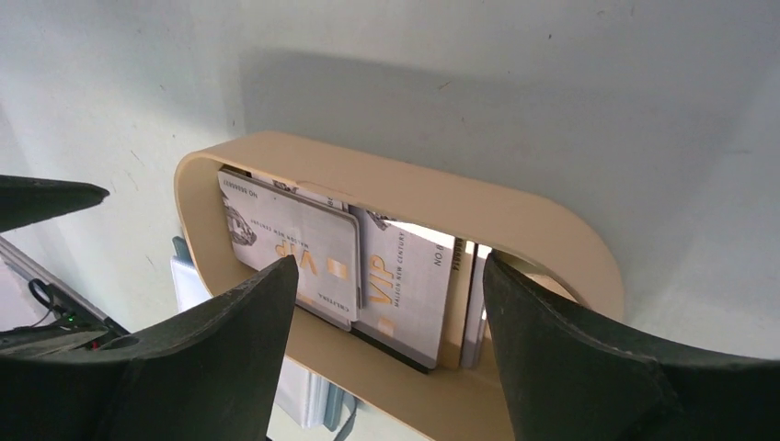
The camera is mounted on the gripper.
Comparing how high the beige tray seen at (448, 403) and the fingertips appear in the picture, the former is lower.
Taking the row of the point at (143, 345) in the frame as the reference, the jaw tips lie above it.
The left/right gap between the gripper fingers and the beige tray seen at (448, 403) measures 2.6 cm right.
